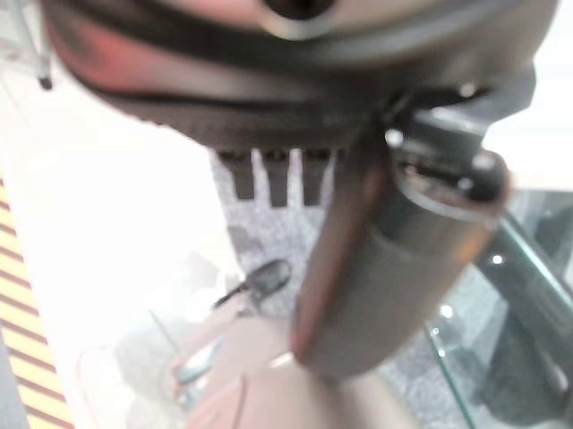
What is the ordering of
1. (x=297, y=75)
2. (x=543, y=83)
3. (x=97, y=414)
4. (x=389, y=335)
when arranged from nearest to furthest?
1. (x=297, y=75)
2. (x=389, y=335)
3. (x=543, y=83)
4. (x=97, y=414)

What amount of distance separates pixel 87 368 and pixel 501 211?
2.559ft

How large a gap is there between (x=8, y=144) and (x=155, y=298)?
19.72 inches

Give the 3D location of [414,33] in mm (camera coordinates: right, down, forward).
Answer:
(16, -27, 38)

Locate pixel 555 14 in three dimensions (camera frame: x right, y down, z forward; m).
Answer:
(0.040, -0.033, 0.041)

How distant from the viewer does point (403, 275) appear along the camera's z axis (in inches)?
2.15

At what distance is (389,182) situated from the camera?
0.05 metres

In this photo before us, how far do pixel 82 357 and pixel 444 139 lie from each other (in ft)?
2.55

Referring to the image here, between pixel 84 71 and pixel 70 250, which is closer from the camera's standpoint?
pixel 84 71

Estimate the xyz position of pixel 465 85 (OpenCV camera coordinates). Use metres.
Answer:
(0.029, -0.025, 0.047)

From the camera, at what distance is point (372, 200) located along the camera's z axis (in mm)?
52

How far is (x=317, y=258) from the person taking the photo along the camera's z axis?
76 mm

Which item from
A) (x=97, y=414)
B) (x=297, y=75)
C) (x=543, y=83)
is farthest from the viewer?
(x=97, y=414)

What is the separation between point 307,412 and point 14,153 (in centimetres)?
87.0

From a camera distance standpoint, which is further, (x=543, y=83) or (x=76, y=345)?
(x=76, y=345)

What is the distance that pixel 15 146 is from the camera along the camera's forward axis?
619mm

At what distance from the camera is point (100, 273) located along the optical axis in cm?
60.8

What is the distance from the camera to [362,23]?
37 mm

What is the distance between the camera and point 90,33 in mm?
41

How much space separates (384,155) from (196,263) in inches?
25.33

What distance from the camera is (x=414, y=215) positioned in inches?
1.87

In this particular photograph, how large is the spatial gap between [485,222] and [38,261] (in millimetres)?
826

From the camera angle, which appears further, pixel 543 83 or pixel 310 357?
pixel 543 83
